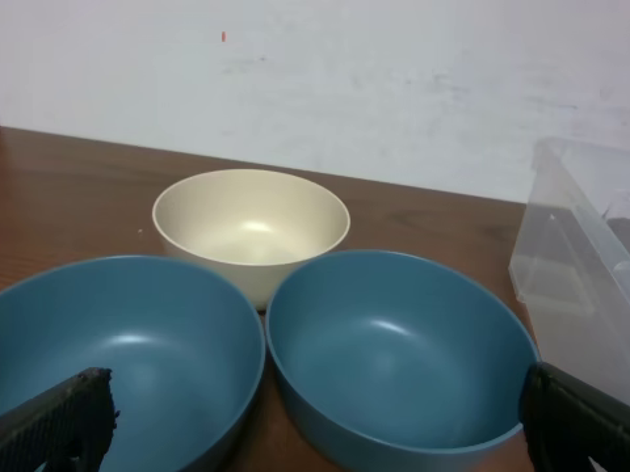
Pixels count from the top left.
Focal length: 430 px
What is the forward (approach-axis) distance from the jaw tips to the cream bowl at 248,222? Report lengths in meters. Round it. 0.34 m.
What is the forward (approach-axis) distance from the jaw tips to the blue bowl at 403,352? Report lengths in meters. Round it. 0.19 m.
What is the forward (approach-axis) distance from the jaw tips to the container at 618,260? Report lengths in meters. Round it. 0.13 m.
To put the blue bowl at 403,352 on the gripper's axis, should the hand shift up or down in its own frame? Down.
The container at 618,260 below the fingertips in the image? No.
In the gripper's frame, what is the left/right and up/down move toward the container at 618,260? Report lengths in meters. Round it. Right 0.17 m / down 0.04 m.
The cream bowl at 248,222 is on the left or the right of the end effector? Left.
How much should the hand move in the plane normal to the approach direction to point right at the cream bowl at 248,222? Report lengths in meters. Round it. Left 0.06 m / down 0.11 m.
